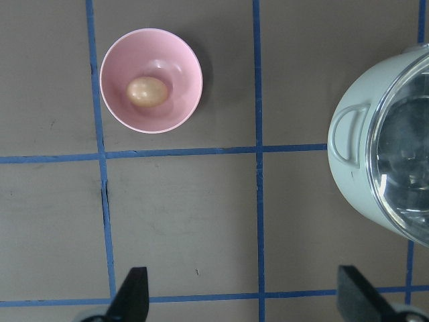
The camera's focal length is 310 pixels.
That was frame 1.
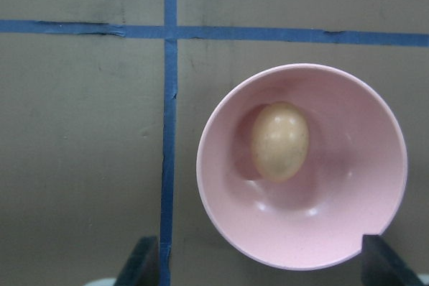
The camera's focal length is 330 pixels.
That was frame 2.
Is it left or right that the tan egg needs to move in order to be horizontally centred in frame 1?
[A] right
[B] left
A
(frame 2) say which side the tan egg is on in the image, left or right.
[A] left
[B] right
B
